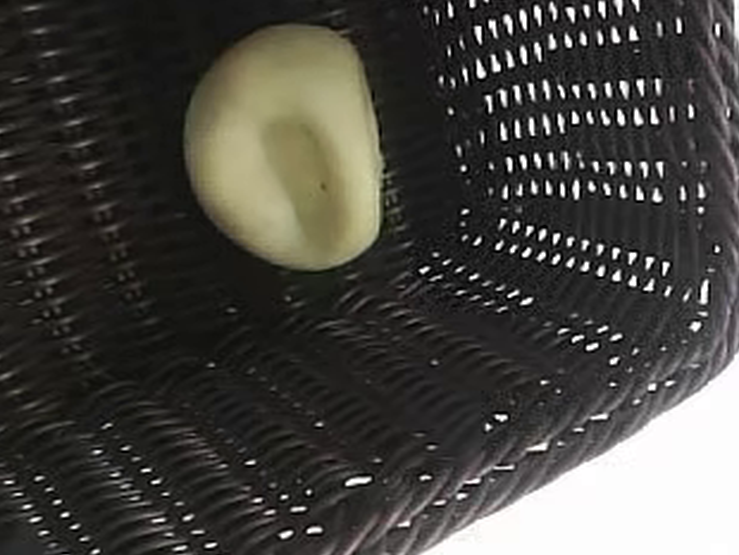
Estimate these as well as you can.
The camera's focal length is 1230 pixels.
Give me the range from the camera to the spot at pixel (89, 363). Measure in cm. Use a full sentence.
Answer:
The image puts the spot at pixel (89, 363) at a depth of 30.2 centimeters.
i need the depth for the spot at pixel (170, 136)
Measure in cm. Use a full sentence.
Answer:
The scene depth at the spot at pixel (170, 136) is 29.9 centimeters.
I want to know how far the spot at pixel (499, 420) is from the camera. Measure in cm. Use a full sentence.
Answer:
The camera is separated from the spot at pixel (499, 420) by 25.9 centimeters.
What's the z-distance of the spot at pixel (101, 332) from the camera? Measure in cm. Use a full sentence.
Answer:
The spot at pixel (101, 332) appears at a camera distance of 30.0 centimeters.
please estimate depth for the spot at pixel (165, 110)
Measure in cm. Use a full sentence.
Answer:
From the look of it, the spot at pixel (165, 110) is 29.7 centimeters from the camera.
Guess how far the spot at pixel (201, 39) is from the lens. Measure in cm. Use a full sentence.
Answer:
The spot at pixel (201, 39) appears at a camera distance of 29.9 centimeters.
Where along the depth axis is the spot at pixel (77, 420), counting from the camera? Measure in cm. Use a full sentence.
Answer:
Looking through the camera, the spot at pixel (77, 420) is about 28.9 centimeters away.
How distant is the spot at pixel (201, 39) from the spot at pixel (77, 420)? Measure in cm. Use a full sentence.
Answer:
The estimated distance from the spot at pixel (201, 39) to the spot at pixel (77, 420) is 9.7 centimeters.
